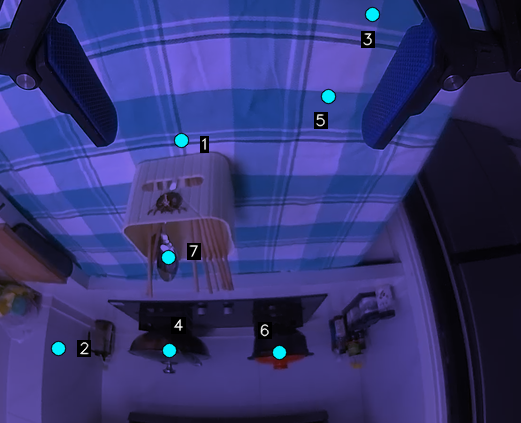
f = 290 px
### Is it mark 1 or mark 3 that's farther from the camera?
mark 1

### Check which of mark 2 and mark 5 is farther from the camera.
mark 2

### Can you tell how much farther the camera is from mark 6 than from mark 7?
45.8 centimeters

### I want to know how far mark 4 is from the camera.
86.6 centimeters

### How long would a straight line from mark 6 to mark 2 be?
84.0 centimeters

